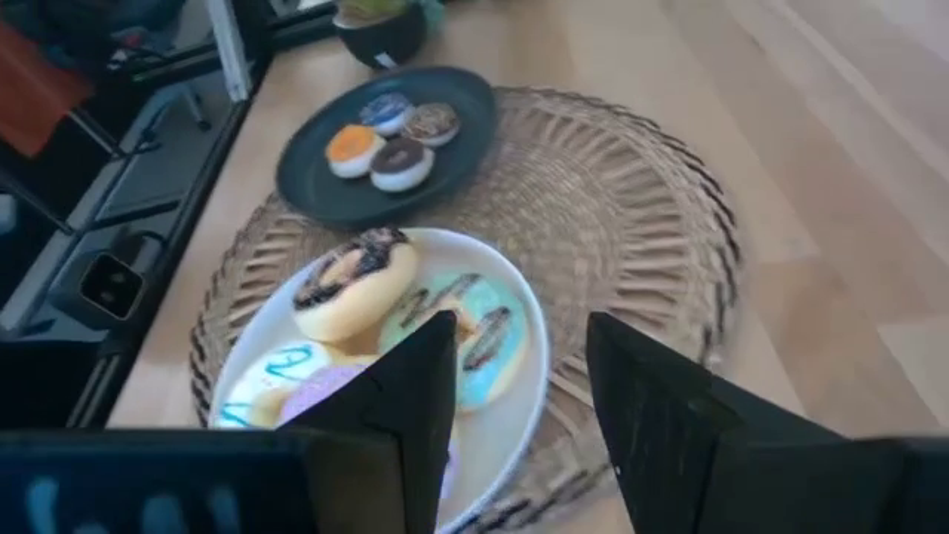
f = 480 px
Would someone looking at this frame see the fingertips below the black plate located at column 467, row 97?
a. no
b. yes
b. yes
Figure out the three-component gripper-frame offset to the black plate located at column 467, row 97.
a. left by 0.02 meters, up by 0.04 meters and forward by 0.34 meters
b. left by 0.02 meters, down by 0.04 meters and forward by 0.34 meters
a. left by 0.02 meters, up by 0.04 meters and forward by 0.34 meters
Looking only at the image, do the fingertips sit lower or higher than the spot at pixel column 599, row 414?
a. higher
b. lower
a. higher
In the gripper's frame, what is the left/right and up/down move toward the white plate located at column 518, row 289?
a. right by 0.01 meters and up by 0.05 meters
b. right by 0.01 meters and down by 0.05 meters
b. right by 0.01 meters and down by 0.05 meters
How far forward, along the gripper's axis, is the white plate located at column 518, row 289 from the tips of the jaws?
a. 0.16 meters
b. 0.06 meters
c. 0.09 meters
a. 0.16 meters
